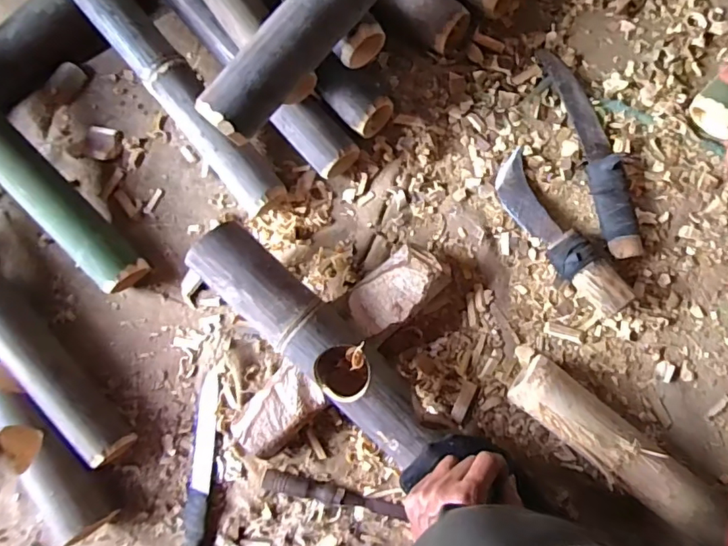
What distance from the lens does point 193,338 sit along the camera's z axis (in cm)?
74.9

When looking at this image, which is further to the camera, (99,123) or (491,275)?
(99,123)

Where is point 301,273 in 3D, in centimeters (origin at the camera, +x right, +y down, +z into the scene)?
(-8.2, 0.1, 72.6)

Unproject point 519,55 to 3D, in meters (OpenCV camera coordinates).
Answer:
(0.206, -0.285, 0.666)

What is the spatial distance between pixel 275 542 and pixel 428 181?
0.51m

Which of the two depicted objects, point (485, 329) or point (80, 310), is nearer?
point (485, 329)

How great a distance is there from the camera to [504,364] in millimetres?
649

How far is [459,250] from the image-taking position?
0.67m

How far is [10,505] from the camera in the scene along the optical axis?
0.78 m

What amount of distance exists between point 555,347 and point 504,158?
0.824 ft

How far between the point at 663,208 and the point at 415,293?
0.33m

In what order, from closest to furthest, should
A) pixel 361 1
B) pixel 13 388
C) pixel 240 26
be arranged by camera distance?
pixel 361 1 < pixel 240 26 < pixel 13 388

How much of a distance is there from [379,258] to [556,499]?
37.3 cm

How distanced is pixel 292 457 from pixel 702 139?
2.153ft

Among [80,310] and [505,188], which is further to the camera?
[80,310]

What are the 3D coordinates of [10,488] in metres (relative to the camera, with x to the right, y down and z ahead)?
(-0.482, 0.297, 0.780)

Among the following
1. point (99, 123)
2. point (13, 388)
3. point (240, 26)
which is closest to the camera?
point (240, 26)

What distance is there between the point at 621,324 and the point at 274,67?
1.648 ft

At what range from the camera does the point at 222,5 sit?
657mm

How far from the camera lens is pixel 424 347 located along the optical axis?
2.194 ft

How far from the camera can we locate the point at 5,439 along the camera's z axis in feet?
2.38

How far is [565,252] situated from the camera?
0.60 meters

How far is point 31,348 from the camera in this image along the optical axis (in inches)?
28.62
